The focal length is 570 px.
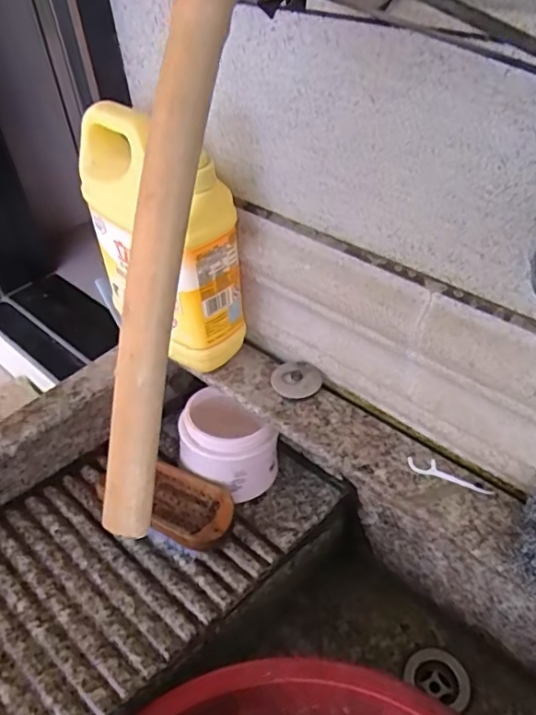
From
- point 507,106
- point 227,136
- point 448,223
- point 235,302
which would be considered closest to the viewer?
point 507,106

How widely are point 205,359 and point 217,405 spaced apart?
6.6cm

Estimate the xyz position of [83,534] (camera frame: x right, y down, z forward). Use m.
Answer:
(-0.169, 0.162, 0.523)

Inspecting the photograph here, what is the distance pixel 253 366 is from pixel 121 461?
299mm

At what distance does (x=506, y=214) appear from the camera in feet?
1.084

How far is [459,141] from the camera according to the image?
32.6 cm

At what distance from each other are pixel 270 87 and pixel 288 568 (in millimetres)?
412

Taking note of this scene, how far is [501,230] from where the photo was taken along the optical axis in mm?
338

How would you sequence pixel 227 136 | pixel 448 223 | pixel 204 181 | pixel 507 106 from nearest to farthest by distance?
pixel 507 106, pixel 448 223, pixel 204 181, pixel 227 136

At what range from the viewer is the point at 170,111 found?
232 millimetres

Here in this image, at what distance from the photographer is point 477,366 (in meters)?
0.384

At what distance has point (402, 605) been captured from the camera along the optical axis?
584 mm

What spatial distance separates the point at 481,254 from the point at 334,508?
1.010 feet

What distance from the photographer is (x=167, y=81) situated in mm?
229

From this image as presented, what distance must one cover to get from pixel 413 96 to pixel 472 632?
49.5 cm

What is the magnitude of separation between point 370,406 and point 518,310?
189 mm

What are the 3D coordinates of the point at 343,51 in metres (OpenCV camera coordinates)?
(0.046, -0.186, 0.347)

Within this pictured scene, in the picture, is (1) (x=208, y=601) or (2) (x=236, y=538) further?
(2) (x=236, y=538)

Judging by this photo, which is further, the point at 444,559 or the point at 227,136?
the point at 444,559

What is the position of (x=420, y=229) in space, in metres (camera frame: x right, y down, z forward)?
(0.101, -0.084, 0.379)

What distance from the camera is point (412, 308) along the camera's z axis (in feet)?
1.320

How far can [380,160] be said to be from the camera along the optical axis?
37.1cm

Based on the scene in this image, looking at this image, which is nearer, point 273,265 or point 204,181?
point 204,181
